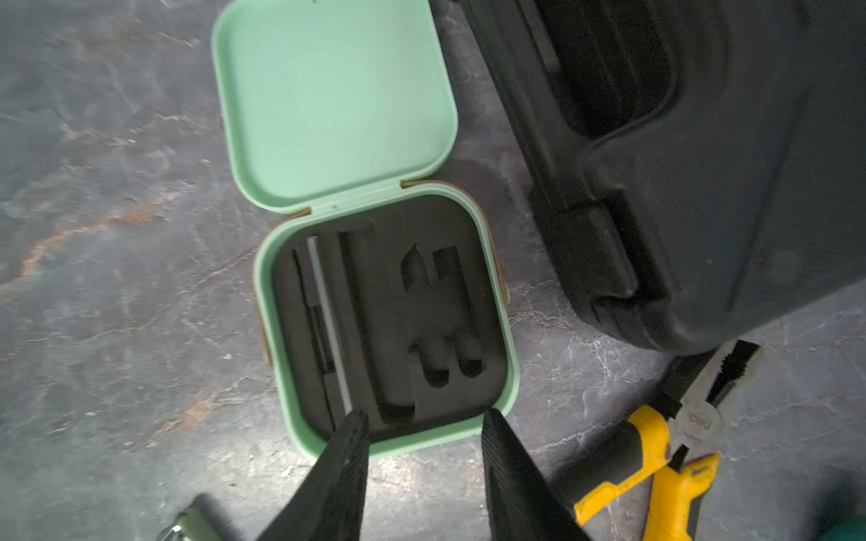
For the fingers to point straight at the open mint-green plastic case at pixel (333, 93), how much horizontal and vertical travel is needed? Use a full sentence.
Lining the jaws up with the open mint-green plastic case at pixel (333, 93) requires a translation of 4.7 centimeters left and 9.1 centimeters up.
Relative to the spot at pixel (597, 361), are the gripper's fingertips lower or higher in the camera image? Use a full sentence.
In the camera image, the gripper's fingertips appear lower than the spot at pixel (597, 361).
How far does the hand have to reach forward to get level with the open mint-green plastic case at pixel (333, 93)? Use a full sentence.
Along where the gripper points, the separation between its tips and the open mint-green plastic case at pixel (333, 93) is 10.5 centimeters.
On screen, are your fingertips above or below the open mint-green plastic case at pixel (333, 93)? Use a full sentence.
In the picture, the fingertips are below the open mint-green plastic case at pixel (333, 93).
